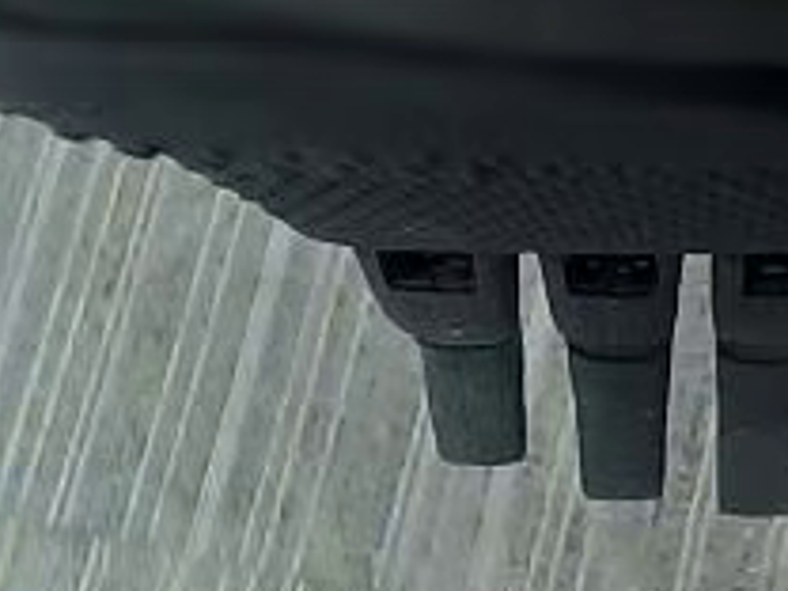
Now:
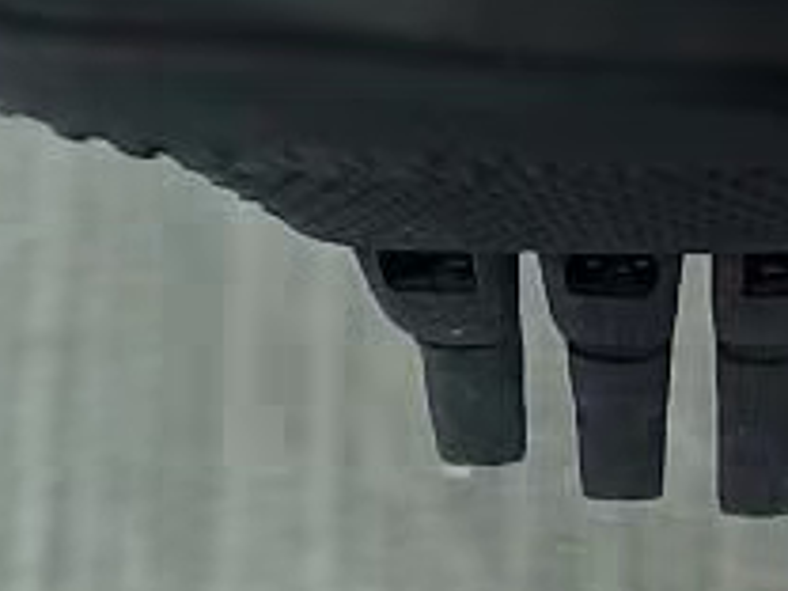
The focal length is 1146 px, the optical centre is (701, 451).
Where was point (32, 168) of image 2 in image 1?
hidden
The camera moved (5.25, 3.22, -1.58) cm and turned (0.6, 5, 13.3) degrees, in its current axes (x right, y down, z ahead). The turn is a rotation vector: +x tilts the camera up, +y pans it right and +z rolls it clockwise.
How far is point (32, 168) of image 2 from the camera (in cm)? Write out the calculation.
Same point in image 1: hidden, so can't triangulate
Estimated depth: about 63.8 cm
